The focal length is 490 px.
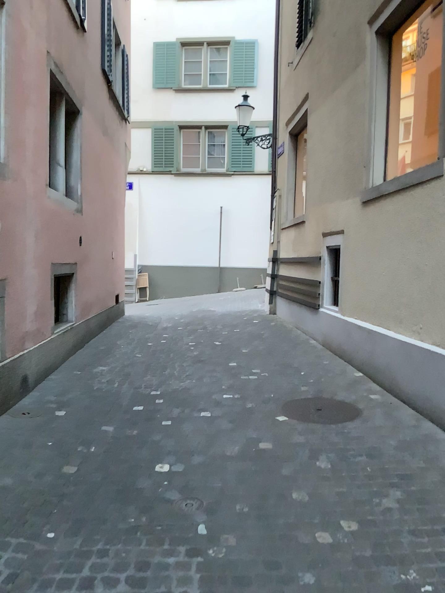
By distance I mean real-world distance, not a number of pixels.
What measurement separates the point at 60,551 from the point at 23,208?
9.60 feet

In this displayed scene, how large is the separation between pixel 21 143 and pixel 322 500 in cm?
369

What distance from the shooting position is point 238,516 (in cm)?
262

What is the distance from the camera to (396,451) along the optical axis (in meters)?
3.40

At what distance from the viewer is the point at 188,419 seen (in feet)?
13.5

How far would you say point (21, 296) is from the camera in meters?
4.29

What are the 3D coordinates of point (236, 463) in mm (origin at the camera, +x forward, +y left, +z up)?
(3264, -98, -1149)

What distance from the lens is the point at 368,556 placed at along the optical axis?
7.49 ft

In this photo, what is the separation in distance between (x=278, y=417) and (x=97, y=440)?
4.84ft

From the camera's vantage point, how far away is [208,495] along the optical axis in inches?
112

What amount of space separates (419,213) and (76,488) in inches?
141

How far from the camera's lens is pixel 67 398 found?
14.9 feet

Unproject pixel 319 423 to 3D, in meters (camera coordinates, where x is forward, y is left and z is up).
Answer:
(3.94, -0.79, -1.07)

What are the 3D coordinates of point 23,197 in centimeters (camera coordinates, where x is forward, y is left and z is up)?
(428, 172, 81)

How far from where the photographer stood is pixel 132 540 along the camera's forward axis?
2.41 m

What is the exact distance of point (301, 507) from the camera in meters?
2.71

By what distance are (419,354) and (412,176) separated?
63.6 inches

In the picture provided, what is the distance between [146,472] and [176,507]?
1.56 feet
